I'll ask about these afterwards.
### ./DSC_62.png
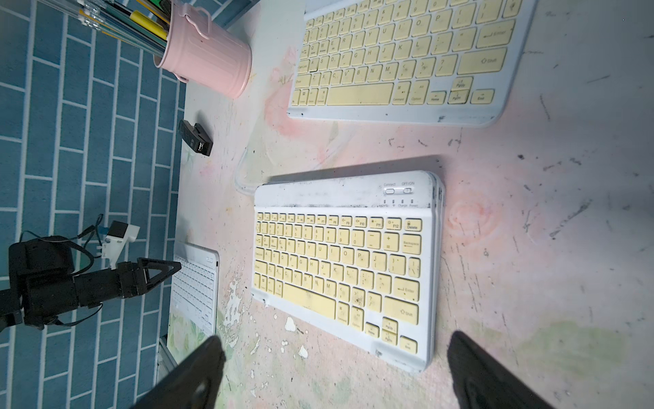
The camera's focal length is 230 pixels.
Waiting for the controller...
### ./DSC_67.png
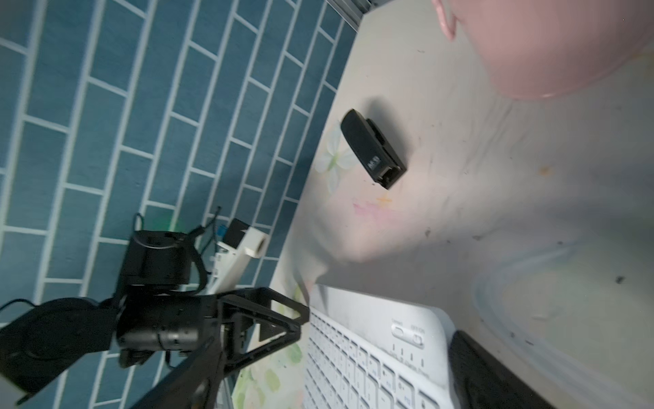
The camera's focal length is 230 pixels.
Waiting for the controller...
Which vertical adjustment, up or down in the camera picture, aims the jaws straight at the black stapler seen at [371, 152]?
Up
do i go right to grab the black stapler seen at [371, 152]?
Yes
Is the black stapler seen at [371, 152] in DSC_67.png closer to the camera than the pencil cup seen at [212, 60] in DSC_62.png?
Yes
